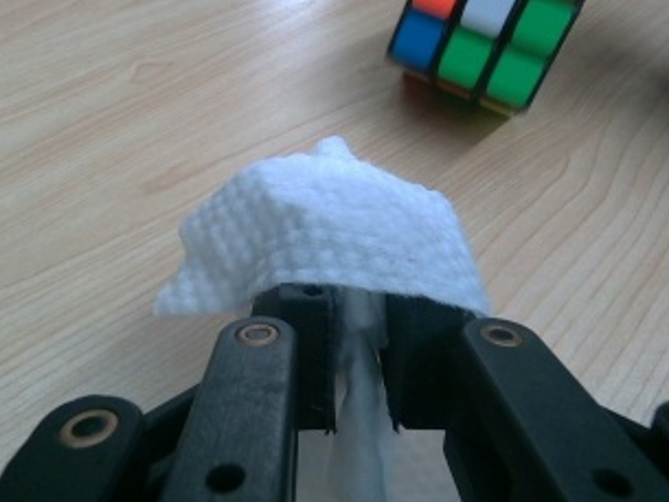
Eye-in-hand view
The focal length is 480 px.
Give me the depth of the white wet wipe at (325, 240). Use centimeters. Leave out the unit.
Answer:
8.7
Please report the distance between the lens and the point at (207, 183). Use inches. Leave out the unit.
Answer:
6.9
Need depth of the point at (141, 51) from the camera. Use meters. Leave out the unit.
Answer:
0.212
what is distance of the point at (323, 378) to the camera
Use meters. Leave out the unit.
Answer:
0.079
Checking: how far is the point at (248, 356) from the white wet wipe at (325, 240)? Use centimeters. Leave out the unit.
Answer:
2.9
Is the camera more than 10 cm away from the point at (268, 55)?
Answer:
yep
